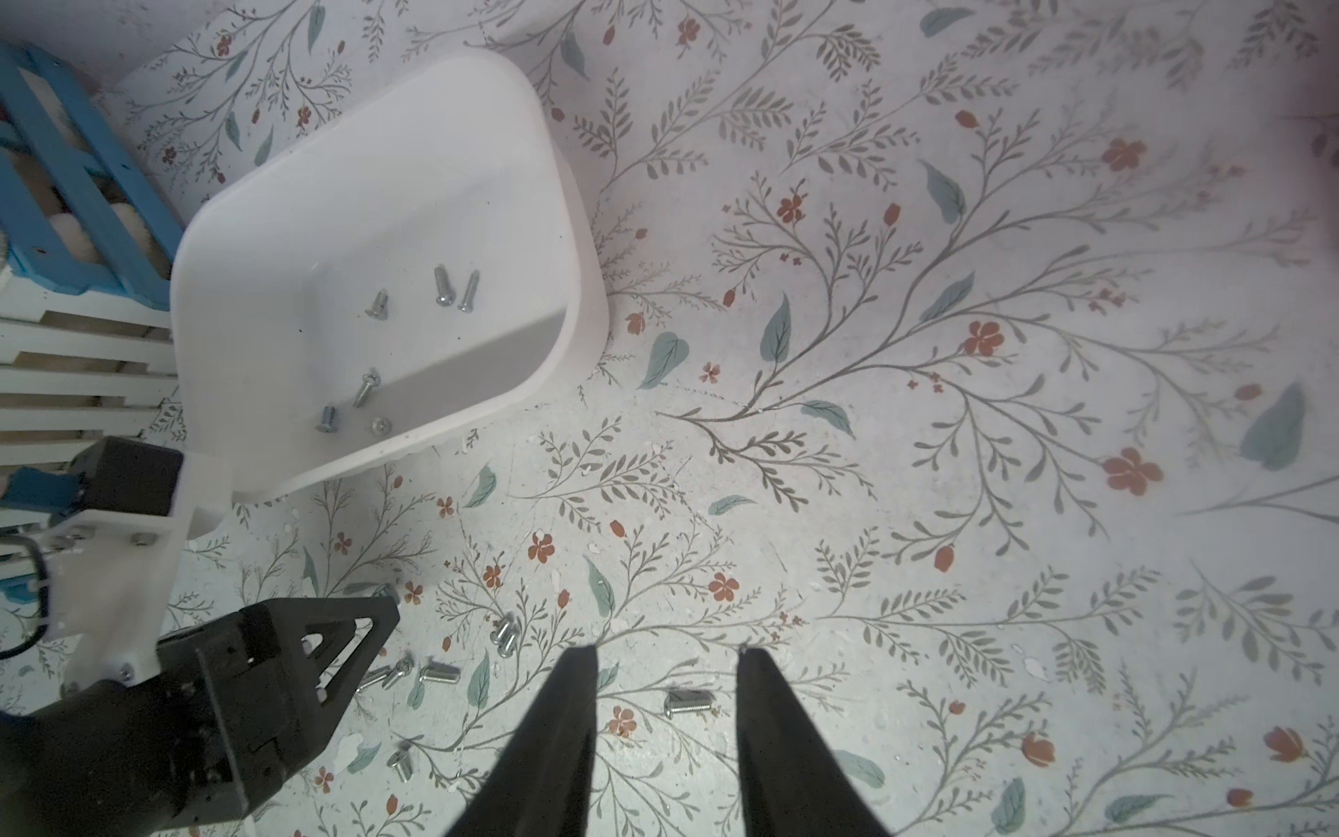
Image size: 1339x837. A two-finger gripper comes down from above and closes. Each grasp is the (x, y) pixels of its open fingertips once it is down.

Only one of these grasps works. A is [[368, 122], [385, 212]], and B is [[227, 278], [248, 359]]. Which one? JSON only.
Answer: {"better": "A", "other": "finger_hits_object"}

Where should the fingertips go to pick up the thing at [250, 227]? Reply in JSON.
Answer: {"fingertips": [[386, 407], [432, 507]]}

